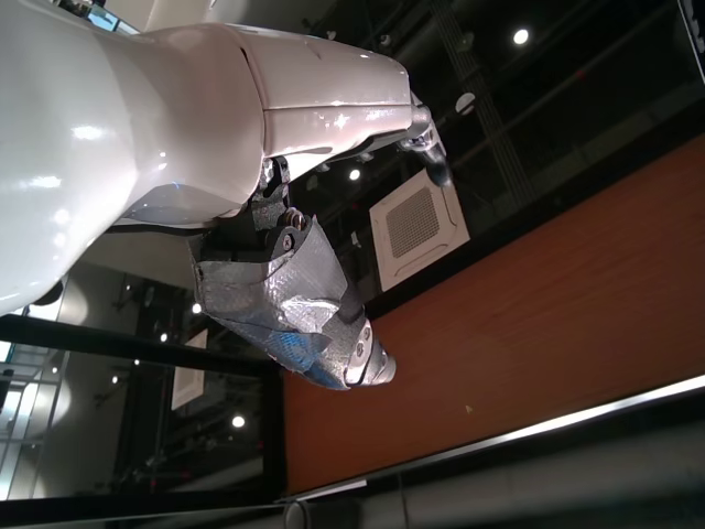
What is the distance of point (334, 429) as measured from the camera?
834 millimetres

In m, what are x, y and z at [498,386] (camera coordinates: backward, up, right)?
(-0.629, -0.175, 0.195)

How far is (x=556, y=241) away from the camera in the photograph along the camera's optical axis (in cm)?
62.4

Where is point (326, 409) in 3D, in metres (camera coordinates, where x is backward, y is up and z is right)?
(-0.863, -0.286, -0.071)

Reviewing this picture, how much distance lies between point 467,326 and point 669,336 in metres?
0.269

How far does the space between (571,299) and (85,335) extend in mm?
771

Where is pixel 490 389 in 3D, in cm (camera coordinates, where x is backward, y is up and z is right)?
(-63.6, -18.2, 18.6)

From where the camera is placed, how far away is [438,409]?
2.256 feet

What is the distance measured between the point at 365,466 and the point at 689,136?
0.683 metres

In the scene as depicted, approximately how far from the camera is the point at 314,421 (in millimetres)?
880

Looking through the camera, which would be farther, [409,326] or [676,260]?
[409,326]

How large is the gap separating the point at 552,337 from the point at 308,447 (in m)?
0.529

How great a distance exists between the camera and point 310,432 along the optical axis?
87.9 cm

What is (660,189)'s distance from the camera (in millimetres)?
546

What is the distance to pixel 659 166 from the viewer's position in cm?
55.3

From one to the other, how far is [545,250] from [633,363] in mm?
189

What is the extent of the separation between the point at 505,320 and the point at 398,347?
0.207 meters

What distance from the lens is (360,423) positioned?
0.792 m

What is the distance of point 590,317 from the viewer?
0.565 metres

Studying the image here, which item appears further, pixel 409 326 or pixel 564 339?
pixel 409 326
